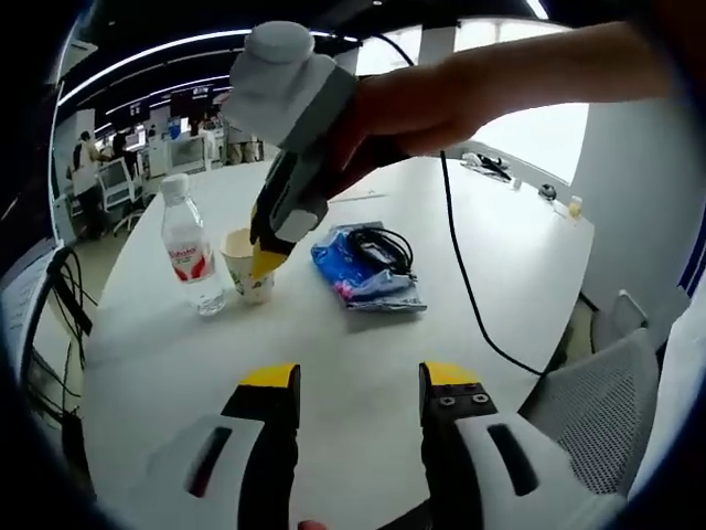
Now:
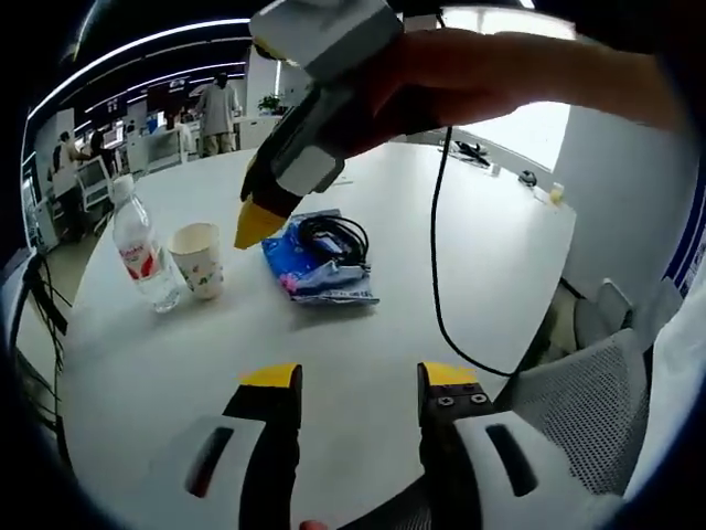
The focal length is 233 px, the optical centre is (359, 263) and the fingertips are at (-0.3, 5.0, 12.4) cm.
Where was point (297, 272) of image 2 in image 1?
[350, 279]
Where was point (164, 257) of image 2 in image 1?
[215, 260]
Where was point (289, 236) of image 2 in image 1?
[337, 246]
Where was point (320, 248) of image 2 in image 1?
[370, 258]
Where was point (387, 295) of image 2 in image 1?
[433, 302]
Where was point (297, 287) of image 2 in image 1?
[353, 294]
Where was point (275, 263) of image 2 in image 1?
[326, 271]
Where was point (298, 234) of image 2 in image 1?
[347, 244]
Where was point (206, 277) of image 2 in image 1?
[261, 281]
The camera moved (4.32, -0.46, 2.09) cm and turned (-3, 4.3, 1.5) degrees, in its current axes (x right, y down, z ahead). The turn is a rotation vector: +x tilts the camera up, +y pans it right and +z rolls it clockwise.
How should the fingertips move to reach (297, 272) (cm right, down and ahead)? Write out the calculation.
In image 1: (350, 279)
Lens distortion: small
With the camera's turn undone = (350, 279) rotated by (3, -4.3, -1.5) degrees = (333, 267)
Shift in x = 333 - 297 = 36 px
Pixels from centre = 333 - 359 = -26 px
Depth = (focal length * move right - pixels from centre * move ahead) / shift = (233 * 4.32 - (-26) * 2.09) / 36 = (1006.56 - (-54.34)) / 36 = 1060.9 / 36 = 29.5 cm
Right of the camera: about -8.1 cm
Down from the camera: about 1.2 cm
Offset = (right, down, depth) - fingertips = (-8.1, 1.2, 29.5) - (-0.3, 5.0, 12.4) = (-7.8, -3.8, 17.1) cm
Would the fingertips close on that exact spot? no
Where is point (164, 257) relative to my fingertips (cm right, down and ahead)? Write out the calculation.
In image 1: (215, 260)
Lens distortion: too large to triangulate
Depth by eye: about 20.7 cm
Right of the camera: about -23.4 cm
Down from the camera: about -0.6 cm
Offset = (right, down, depth) - fingertips = (-23.4, -0.6, 20.7) - (-0.3, 5.0, 12.4) = (-23.1, -5.6, 8.3) cm
Would the fingertips close on that exact spot? no
